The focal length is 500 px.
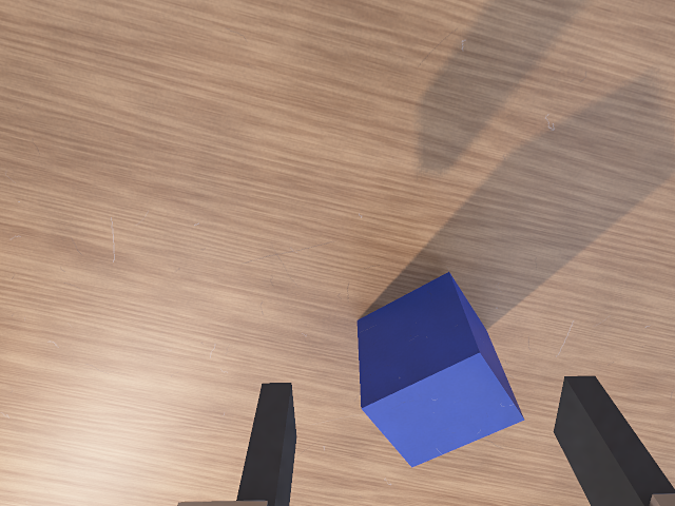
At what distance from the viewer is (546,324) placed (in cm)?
18.3

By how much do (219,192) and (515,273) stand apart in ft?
0.341

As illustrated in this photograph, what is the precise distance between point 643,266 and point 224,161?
0.145m

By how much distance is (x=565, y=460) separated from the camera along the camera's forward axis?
0.217 meters

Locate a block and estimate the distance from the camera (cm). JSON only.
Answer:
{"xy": [431, 373], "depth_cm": 13.9}

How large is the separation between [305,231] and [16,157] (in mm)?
93

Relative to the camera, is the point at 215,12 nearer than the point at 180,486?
Yes

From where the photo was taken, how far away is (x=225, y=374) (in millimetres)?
196

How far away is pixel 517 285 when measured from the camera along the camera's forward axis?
0.175 m

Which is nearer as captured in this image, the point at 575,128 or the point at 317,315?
the point at 575,128

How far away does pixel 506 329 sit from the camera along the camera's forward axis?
0.605 ft

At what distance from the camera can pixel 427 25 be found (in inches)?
5.38

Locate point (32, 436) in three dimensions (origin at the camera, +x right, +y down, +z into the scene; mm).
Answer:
(-130, 79, 213)

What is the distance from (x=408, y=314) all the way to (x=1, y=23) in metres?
0.146

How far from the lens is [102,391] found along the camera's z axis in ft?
0.657

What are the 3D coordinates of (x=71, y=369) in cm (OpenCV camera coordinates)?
(-10.4, 4.6, 19.5)

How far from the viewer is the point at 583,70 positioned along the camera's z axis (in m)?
0.142
